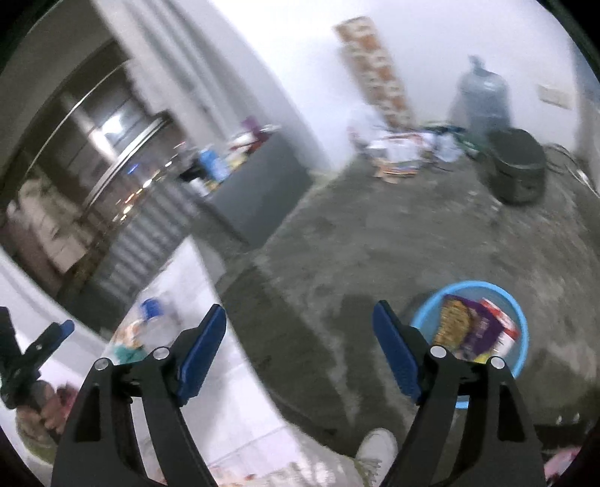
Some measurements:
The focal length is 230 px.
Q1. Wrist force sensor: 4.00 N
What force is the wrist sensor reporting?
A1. The wrist sensor reports a force of 4.00 N.

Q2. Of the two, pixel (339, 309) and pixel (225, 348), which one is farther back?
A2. Pixel (339, 309).

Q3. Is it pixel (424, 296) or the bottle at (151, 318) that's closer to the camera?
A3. The bottle at (151, 318).

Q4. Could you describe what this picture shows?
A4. A tilted, slightly blurry view of a room with a bare grey floor, a blue-rimmed basin holding colourful packets, a large water jug and dark bucket by the wall, a white surface on the left, and a window with bars looking out into the dark.

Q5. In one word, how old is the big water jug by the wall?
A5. Unknown

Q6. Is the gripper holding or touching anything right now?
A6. No, its open jaws don't appear to be holding or touching anything.

